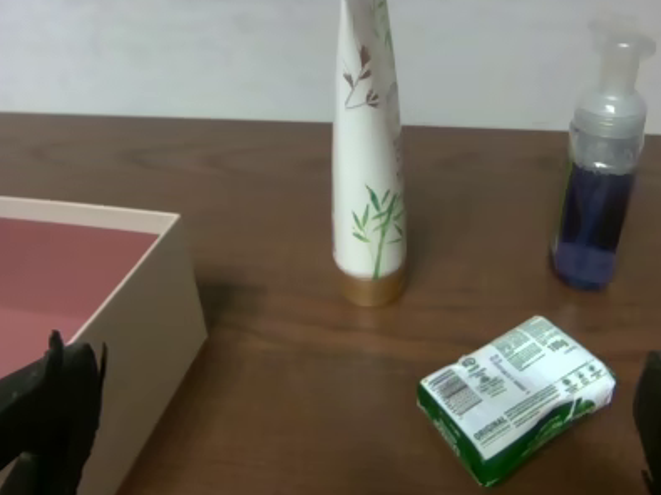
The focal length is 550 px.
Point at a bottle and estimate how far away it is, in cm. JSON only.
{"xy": [611, 109], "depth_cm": 32.7}
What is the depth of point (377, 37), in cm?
28.7
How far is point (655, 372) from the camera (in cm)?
9.0
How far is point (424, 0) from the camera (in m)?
0.555
